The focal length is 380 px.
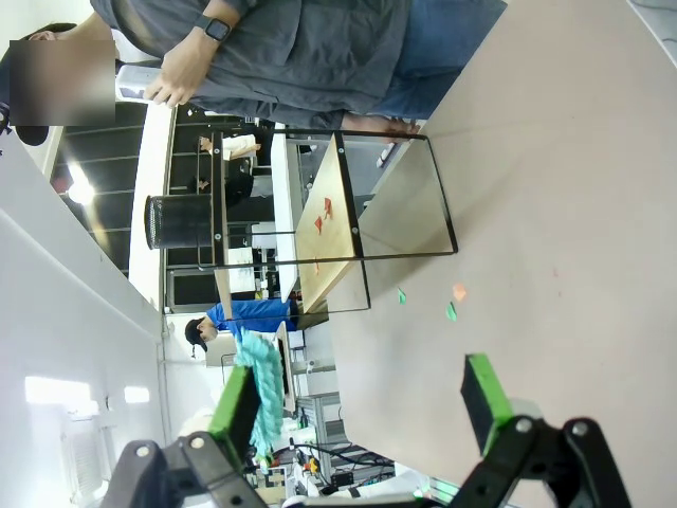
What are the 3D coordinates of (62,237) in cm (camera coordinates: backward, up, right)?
(-261.8, 20.1, -234.7)

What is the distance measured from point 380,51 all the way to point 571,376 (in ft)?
1.874

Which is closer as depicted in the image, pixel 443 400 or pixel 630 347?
pixel 630 347

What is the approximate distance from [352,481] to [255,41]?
7.911ft

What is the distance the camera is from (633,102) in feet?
0.774

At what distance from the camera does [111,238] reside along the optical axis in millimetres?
4131

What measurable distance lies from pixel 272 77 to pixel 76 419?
122.45 inches

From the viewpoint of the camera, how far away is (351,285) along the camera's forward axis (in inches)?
40.69

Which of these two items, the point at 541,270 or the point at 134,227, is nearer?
the point at 541,270

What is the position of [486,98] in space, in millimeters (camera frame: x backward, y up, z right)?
(-440, 212, 192)

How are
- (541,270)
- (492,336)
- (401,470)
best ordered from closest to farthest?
(541,270) → (492,336) → (401,470)

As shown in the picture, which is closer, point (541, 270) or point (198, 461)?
point (198, 461)

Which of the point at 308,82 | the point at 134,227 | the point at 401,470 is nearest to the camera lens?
the point at 308,82

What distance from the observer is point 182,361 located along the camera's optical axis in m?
4.758

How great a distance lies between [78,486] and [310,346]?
9.631 feet

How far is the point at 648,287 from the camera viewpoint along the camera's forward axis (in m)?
0.243

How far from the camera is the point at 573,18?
0.897 ft

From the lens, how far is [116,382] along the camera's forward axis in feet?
11.108

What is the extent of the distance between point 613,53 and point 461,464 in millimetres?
591

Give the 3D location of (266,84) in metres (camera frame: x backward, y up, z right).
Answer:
(-0.623, 0.318, -0.132)

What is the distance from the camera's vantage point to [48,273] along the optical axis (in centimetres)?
233.4

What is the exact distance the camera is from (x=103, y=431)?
277.9 centimetres

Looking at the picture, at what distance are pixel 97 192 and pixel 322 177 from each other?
4662 millimetres
